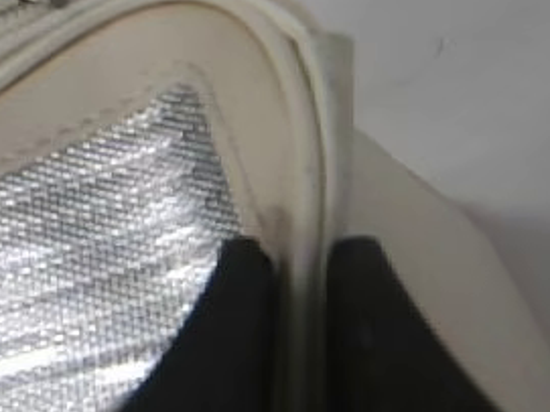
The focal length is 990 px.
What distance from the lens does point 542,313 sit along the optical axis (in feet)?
0.80

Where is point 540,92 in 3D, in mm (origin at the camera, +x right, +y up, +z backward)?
(71, 30, -261)

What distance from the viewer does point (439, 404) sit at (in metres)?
0.08

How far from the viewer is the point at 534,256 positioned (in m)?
0.25

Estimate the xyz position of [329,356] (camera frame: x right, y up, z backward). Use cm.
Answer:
(0.6, -1.5, -10.4)

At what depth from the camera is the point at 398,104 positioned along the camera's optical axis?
0.914ft

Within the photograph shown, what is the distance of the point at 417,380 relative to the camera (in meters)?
0.09

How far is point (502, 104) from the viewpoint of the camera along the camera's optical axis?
0.869 feet

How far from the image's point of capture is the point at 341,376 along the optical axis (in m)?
0.09

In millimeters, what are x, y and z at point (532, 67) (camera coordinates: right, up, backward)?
(70, 37, -264)

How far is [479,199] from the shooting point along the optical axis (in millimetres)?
260

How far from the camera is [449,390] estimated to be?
0.283ft

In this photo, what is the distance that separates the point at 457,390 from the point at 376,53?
0.688 feet
